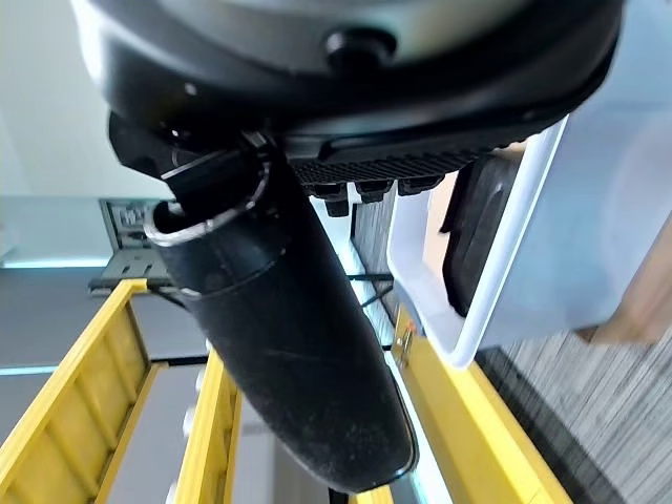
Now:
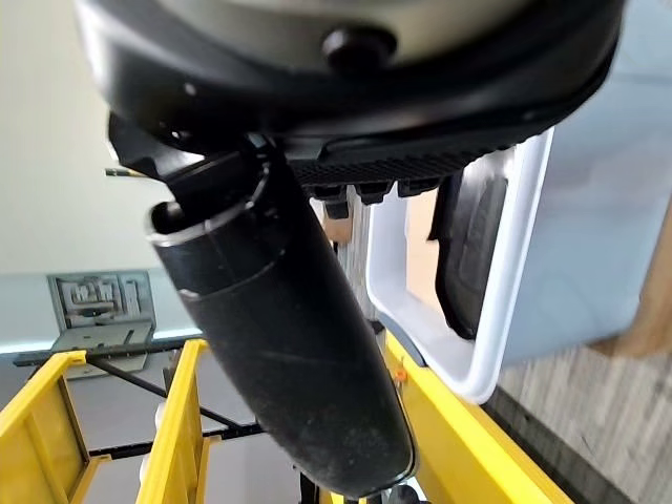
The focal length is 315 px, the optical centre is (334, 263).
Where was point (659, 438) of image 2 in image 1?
[624, 412]
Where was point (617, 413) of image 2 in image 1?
[594, 385]
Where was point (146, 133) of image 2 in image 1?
on the gripper
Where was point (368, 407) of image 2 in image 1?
on the gripper
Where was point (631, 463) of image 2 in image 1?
[596, 427]
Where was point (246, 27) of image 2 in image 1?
on the gripper
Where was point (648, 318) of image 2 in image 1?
[631, 317]
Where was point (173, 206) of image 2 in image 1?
on the gripper
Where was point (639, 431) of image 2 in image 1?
[609, 402]
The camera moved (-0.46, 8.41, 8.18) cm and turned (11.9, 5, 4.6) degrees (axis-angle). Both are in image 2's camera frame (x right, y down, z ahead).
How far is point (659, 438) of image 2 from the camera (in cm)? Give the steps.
Match in image 1: (624, 412)
Lens distortion: too large to triangulate
Depth ≈ 56.1 cm
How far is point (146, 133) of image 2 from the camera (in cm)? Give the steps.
Match in image 1: it moves with the camera, so can't triangulate
Depth ≈ 5.5 cm
